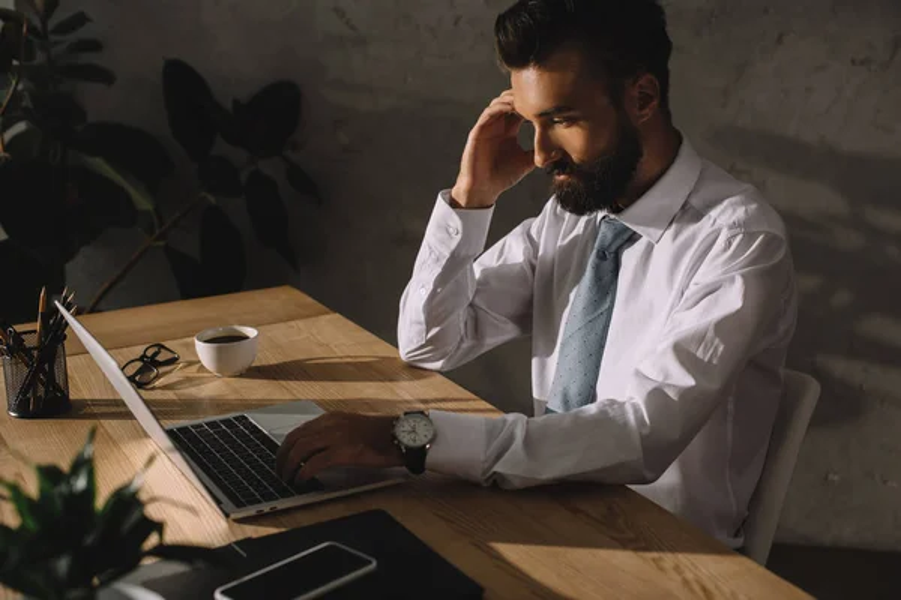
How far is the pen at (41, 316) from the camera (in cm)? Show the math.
Opposite edges: (43, 286), (39, 346)
Actual size across the line of sight: about 9.1 cm
Apparent size = sqrt((43 - 39)^2 + (346 - 286)^2) = 60 px
Focal length: about 1060 px
Distance = focal length * actual size / apparent size = 1060 * 9.1 / 60 = 160.8 cm
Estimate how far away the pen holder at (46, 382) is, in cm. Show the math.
Opposite edges: (34, 330), (34, 418)
Actual size across the line of sight: about 12.9 cm
Apparent size = 418 - 330 = 88 px
Distance = focal length * actual size / apparent size = 1060 * 12.9 / 88 = 155.4 cm
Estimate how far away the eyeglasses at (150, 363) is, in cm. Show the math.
Opposite edges: (130, 382), (170, 347)
Actual size across the line of sight: about 8.6 cm
Apparent size = sqrt((170 - 130)^2 + (382 - 347)^2) = 53 px
Distance = focal length * actual size / apparent size = 1060 * 8.6 / 53 = 172.0 cm
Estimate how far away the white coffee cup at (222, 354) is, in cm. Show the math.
Opposite edges: (194, 345), (257, 345)
Actual size across the line of sight: about 10.3 cm
Apparent size = 257 - 194 = 63 px
Distance = focal length * actual size / apparent size = 1060 * 10.3 / 63 = 173.3 cm
